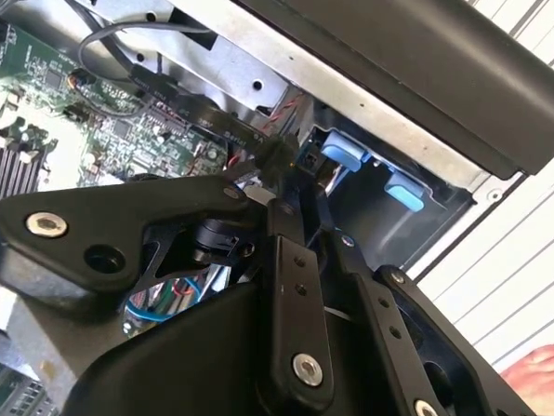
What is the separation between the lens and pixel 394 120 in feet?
0.41

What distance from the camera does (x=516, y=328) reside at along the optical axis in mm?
372

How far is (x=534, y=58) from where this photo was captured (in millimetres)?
118

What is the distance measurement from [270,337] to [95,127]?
281 mm

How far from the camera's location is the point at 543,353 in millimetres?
542

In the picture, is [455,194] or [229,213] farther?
[455,194]

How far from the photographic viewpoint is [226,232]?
10.8cm

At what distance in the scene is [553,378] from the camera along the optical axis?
54.0cm

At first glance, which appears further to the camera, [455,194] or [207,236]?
[455,194]

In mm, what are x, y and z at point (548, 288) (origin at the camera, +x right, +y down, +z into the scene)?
(259, 77, 343)

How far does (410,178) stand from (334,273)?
0.206 ft

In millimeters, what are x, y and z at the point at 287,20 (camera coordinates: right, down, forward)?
(3, -58, 113)

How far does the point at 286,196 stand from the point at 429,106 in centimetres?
5.7

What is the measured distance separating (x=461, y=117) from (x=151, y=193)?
101 mm

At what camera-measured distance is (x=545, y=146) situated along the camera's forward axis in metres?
0.12

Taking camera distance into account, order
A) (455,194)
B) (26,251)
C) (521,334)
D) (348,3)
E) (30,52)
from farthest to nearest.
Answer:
(521,334)
(30,52)
(455,194)
(348,3)
(26,251)

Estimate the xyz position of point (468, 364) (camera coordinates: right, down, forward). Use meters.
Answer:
(0.048, 0.039, 0.090)

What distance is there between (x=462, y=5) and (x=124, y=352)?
0.13 meters

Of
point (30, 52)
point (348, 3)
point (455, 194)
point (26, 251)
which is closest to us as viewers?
point (26, 251)

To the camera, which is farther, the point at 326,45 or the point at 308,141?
the point at 308,141

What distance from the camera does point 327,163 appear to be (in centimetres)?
15.5

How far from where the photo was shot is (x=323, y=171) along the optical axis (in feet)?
0.52
